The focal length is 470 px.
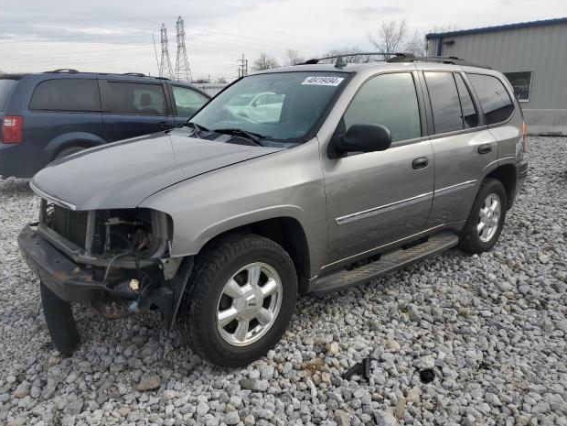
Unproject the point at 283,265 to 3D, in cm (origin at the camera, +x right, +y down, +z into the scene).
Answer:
(0, 32, 294)

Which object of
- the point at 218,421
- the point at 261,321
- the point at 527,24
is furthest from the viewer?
the point at 527,24

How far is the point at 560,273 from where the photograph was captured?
4355mm

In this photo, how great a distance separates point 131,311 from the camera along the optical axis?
8.37 ft

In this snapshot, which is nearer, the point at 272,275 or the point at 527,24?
the point at 272,275

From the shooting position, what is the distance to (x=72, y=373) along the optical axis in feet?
9.52

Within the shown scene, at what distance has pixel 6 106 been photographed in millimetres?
6840

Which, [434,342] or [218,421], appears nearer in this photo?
[218,421]

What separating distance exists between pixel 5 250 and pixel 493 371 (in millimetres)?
4705

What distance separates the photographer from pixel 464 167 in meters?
4.17

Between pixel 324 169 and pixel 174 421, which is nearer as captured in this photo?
pixel 174 421

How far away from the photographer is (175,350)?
3.13m

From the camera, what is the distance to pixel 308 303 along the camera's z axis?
3782mm

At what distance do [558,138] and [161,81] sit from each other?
34.4 ft

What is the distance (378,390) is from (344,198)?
122 centimetres

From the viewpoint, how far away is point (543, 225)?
570cm

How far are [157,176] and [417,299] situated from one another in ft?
7.74

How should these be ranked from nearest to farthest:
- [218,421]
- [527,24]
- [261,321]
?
[218,421]
[261,321]
[527,24]

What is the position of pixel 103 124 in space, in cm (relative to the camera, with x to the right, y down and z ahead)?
(-281, -139, 737)

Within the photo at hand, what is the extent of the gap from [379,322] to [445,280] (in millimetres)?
1066

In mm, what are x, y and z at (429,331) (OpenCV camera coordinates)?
(1056, 854, 3425)

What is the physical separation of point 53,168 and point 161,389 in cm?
167

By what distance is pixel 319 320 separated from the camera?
352 cm
